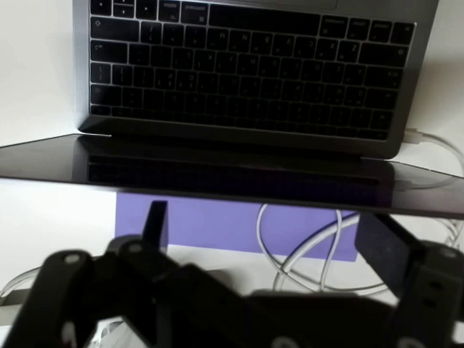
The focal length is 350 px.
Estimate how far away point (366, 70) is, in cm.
31.2
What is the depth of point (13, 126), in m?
0.333
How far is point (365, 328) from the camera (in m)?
0.085
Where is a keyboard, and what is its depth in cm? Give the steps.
Position in the image: (223, 65)
Edge pixels: (90, 53), (400, 82)
Apparent size = √((400 - 90)² + (82 - 53)²) = 311 px
Real size ≈ 27.4 cm
Distance = focal length · real size / apparent size = 350 · 27.4 / 311 = 30.8 cm
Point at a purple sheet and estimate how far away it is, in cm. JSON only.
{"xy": [210, 224], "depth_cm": 36.6}
